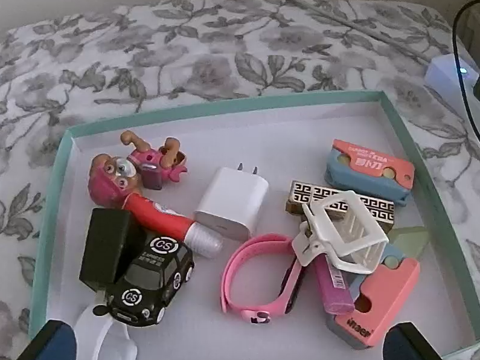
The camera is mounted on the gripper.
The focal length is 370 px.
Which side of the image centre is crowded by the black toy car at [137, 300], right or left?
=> left
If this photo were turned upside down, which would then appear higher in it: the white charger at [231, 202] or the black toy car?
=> the black toy car
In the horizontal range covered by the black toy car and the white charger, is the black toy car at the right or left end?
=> left
